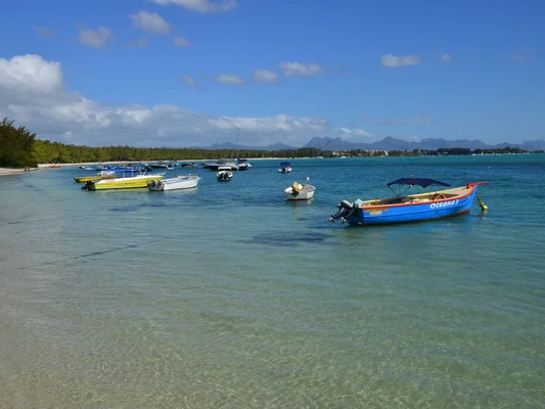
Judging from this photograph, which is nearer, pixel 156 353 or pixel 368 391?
pixel 368 391

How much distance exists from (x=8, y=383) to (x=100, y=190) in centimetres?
5023

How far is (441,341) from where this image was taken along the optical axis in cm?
952

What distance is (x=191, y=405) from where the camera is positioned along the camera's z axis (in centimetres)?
713

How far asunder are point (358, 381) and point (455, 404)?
56.5 inches

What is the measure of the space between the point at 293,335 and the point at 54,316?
5.37m

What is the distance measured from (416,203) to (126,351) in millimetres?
20215

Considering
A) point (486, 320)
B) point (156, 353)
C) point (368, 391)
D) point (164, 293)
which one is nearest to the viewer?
point (368, 391)

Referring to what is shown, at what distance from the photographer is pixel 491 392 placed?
24.9ft

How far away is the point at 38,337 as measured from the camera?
31.6 feet

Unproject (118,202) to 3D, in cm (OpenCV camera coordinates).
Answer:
(-1288, -13, 4142)

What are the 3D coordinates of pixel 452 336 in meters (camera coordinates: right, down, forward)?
(3.48, 2.56, 9.74)

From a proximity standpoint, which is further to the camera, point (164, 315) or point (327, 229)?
point (327, 229)

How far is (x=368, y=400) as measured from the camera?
7.31 m

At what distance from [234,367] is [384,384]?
8.05ft

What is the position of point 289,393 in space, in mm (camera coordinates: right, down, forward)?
(259, 2825, 7492)

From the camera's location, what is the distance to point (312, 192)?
41.2 metres

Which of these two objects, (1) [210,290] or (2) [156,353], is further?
(1) [210,290]

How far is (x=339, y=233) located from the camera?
76.9ft

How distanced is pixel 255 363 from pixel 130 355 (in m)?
2.26

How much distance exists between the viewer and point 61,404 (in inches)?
279

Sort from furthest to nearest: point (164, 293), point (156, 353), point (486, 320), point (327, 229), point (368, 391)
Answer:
1. point (327, 229)
2. point (164, 293)
3. point (486, 320)
4. point (156, 353)
5. point (368, 391)

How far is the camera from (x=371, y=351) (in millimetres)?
9048
